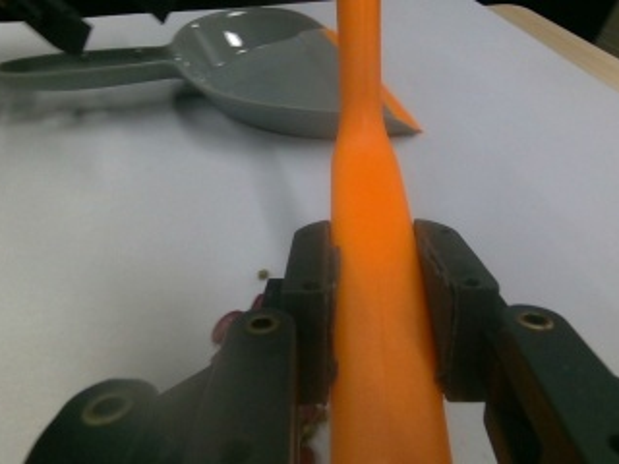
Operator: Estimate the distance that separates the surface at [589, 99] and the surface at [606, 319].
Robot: about 21.5 cm
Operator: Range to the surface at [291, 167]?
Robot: about 25.7 cm
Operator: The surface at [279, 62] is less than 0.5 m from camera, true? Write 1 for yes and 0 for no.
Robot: 1
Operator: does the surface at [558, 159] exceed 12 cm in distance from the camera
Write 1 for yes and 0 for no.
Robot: 1
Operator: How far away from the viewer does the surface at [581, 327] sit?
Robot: about 17.7 cm
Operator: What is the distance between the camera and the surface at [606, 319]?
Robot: about 18.0 cm
